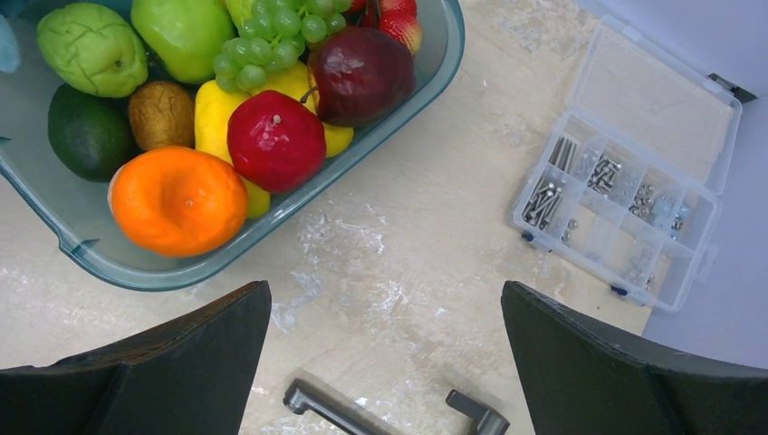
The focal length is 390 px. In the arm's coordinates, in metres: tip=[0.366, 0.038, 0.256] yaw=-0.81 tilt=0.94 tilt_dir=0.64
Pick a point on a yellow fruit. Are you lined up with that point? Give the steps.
Yellow fruit: pixel (216, 103)
Where the gripper would land if lowered straight down: (349, 278)
Offset right in the picture ≈ -0.114 m
Offset up in the picture ≈ 0.144 m
Picture right, in the arm's axes = (cos(yaw), sin(yaw)) = (cos(-0.81), sin(-0.81)) = (0.689, -0.724)
Picture up, in the arm's axes = (-sin(yaw), cos(yaw)) = (0.724, 0.689)
Move = offset right * picture right + offset up * picture up = -0.114 * (0.689, -0.724) + 0.144 * (0.724, 0.689) = (0.026, 0.182) m
Goal = tip + move = (0.366, 0.038) + (0.026, 0.182) = (0.392, 0.220) m
Length of the move = sqrt(0.026^2 + 0.182^2) = 0.184 m
Lined up (within 0.02 m)? 0.184 >= 0.02, so no
